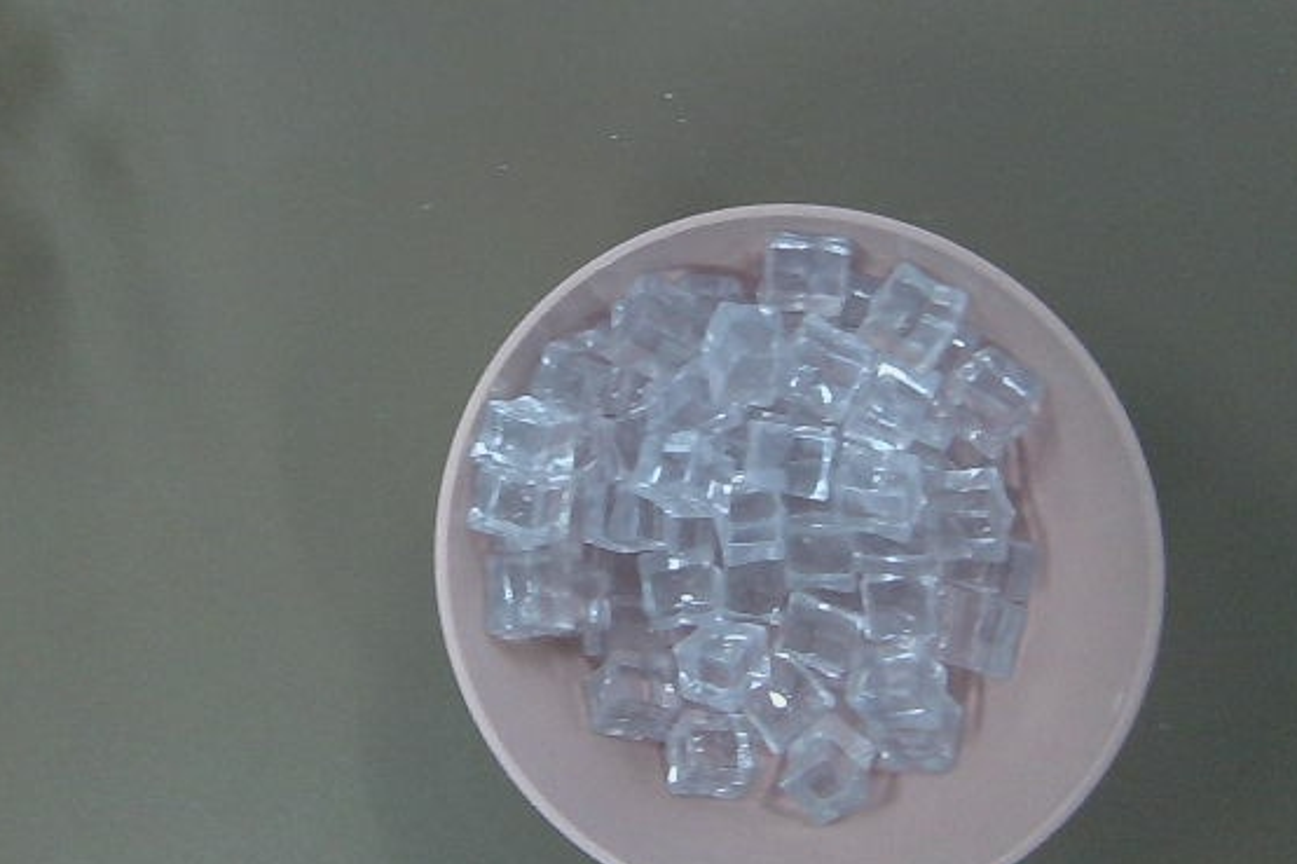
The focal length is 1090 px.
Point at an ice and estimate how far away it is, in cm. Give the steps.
Pixel: (712, 755)
Opposite edges: (666, 752), (755, 752)
Span in the image = 755 - 666 = 89 px
Physical span ≈ 2.8 cm
Distance from the camera = focal length × physical span / span in the image = 1090 × 2.8 / 89 = 34.3 cm
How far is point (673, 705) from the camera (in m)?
0.351
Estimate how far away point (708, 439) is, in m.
0.333
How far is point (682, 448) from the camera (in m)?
0.335
